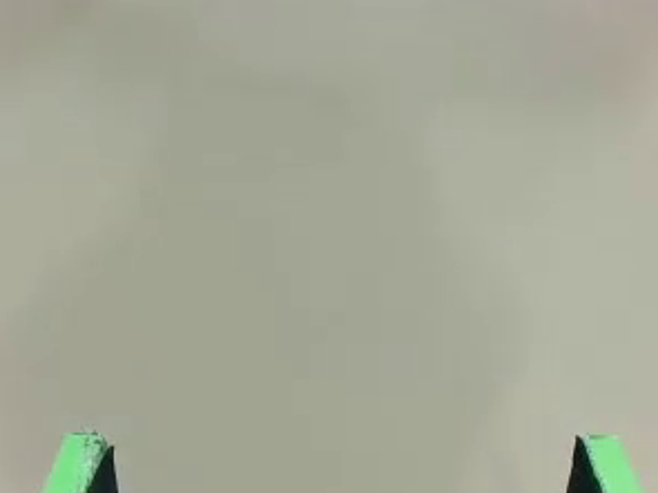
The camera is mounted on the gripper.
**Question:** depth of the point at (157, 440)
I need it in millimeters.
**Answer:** Looking through the camera, the point at (157, 440) is about 314 mm away.

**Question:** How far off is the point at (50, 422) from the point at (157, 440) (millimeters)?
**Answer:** The point at (50, 422) lies at a distance from the point at (157, 440) of about 44 mm.

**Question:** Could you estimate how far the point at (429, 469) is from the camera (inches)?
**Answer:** In camera coordinates, the point at (429, 469) has a depth of 13.0 in.

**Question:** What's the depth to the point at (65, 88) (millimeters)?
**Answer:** Seen from the camera, the point at (65, 88) lies at a depth of 383 mm.

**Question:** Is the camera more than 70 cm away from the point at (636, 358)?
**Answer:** No

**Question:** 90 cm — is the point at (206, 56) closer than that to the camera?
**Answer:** Yes

